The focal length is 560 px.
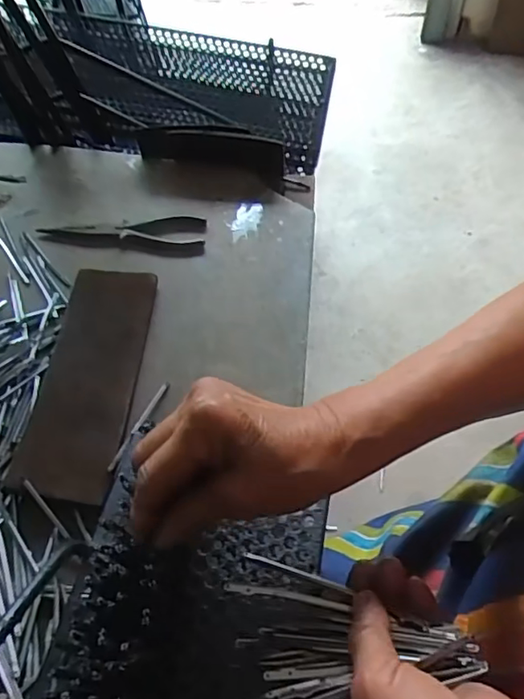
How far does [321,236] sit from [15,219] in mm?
850

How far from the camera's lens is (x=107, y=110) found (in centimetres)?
71.0

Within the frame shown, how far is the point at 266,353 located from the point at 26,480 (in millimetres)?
241

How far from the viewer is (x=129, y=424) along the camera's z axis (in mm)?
498

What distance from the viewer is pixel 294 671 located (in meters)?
0.29

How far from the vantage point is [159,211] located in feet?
2.20

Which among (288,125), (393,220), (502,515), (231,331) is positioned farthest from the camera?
(393,220)

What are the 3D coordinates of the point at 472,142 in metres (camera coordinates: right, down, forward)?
(0.607, -0.597, 1.616)

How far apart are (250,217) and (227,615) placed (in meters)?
0.45

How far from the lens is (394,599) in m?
0.31

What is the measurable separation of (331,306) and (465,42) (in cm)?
122.0

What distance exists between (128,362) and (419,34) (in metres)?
2.00

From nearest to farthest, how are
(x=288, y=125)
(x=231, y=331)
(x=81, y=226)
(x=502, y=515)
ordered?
1. (x=502, y=515)
2. (x=231, y=331)
3. (x=81, y=226)
4. (x=288, y=125)

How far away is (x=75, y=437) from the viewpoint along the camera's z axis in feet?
1.58

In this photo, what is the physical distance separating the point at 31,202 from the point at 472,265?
99.4 cm

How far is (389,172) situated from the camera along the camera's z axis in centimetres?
154.2

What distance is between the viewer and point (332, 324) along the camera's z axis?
1.22 meters

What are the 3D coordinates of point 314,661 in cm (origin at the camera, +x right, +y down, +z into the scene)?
(2.7, 16.3, 29.2)

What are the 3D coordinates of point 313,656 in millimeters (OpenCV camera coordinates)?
(27, 161, 294)

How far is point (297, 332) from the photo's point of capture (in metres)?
0.56

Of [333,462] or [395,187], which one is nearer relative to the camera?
[333,462]

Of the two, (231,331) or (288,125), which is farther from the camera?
(288,125)

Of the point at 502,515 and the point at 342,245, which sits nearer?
the point at 502,515
